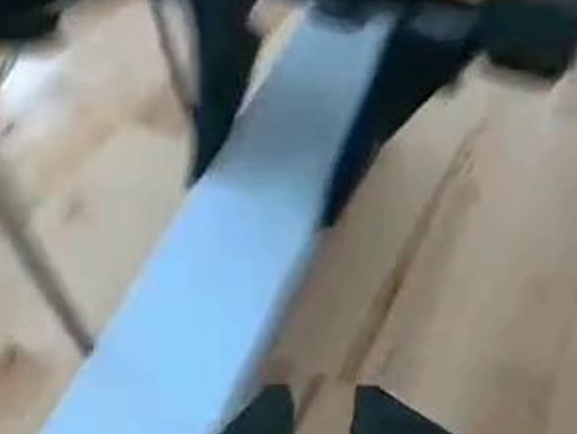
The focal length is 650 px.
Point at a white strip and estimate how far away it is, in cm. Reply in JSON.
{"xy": [158, 389], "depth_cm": 19.6}
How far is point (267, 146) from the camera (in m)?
0.257
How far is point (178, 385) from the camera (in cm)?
19.7
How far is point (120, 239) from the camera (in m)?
0.384
